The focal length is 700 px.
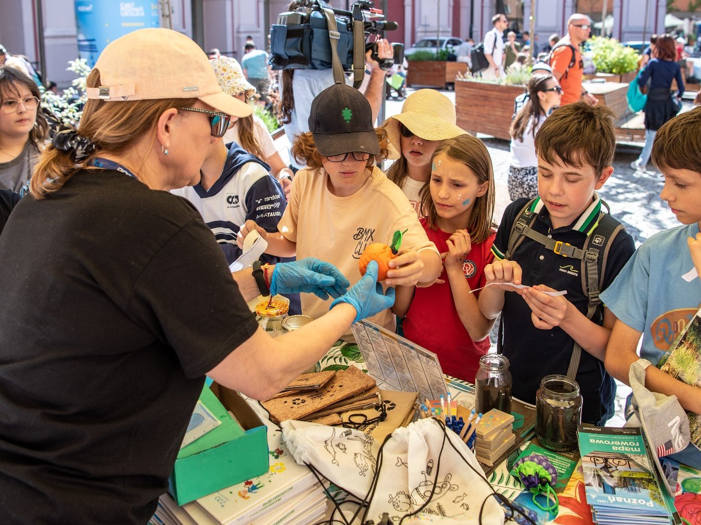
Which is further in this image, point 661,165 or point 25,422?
point 661,165

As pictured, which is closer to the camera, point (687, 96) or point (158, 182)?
point (158, 182)

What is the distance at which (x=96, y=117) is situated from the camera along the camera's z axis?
1.44 m

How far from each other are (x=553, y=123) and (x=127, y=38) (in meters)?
1.30

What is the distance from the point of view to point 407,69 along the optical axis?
65.6 feet

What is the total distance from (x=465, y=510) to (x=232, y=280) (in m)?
0.75

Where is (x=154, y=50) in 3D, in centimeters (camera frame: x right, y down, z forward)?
(-40, -43, 141)

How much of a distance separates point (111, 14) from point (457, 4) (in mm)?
19600

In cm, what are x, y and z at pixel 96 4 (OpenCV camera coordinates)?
(-428, -434, 1170)

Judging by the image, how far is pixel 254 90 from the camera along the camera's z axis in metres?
3.91

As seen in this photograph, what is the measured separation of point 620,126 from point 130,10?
8384 mm

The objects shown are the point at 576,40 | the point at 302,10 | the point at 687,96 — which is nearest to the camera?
the point at 302,10

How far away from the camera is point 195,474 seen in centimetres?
155

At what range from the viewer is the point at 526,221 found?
2.26m

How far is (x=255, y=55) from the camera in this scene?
11016 millimetres

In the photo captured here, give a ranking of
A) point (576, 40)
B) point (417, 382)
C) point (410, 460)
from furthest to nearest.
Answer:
point (576, 40)
point (417, 382)
point (410, 460)

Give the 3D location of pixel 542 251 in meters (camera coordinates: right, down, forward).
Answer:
(0.60, -0.03, 2.19)

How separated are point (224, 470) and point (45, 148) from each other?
816mm

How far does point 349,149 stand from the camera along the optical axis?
229 centimetres

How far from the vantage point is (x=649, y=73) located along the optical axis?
869cm

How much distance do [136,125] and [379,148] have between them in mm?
1110

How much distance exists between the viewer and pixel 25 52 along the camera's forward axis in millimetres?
14495

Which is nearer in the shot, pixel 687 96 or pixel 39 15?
pixel 39 15
